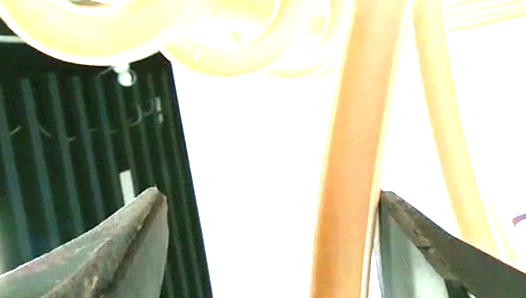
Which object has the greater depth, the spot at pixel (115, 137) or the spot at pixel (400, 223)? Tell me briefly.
The spot at pixel (115, 137) is deeper.
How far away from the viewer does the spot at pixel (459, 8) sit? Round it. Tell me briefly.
Maybe 43 cm.
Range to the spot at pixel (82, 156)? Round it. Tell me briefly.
It's roughly 235 cm from the lens.
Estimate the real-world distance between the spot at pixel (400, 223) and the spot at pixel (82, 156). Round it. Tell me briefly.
~237 cm
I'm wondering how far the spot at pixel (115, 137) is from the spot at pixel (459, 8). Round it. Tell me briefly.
232 cm or so.
